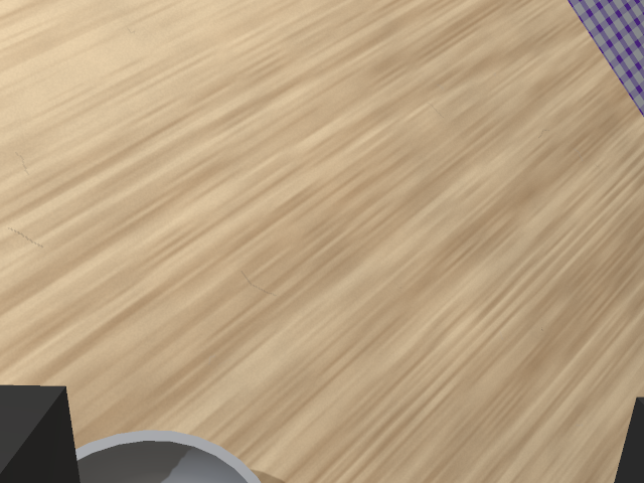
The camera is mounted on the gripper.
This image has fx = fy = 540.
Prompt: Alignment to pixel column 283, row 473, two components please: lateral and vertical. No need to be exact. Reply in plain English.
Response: About 2 cm to the left and 9 cm down.

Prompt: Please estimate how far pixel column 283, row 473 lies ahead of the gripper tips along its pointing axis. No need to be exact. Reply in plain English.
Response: 10 cm or so.

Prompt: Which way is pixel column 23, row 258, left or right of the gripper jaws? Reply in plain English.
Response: It's left for pixel column 23, row 258.

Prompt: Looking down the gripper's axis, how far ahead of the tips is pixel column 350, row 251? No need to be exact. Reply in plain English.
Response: Roughly 15 cm.

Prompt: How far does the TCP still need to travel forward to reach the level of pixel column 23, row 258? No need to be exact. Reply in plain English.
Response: I'd say 11 cm.

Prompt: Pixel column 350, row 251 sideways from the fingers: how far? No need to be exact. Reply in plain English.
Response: 1 cm to the right, approximately.

